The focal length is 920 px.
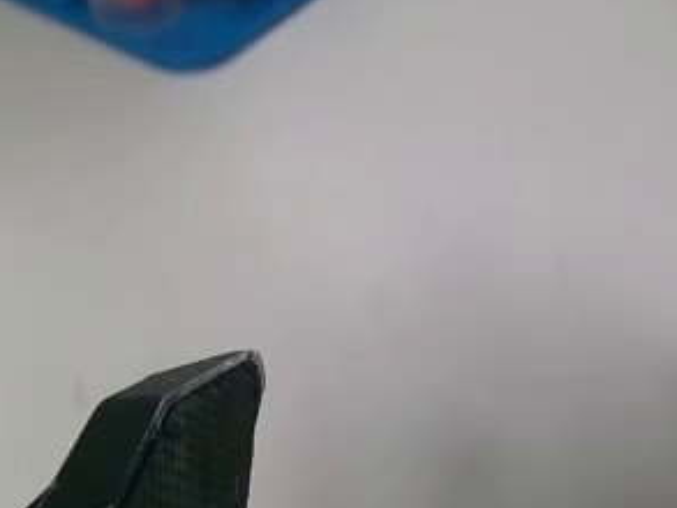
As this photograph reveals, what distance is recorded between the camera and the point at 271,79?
0.271m

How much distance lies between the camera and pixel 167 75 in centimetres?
27.4

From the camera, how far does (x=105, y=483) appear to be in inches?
2.75

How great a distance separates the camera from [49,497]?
70 millimetres

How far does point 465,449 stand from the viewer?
0.165m

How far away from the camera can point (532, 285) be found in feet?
0.656
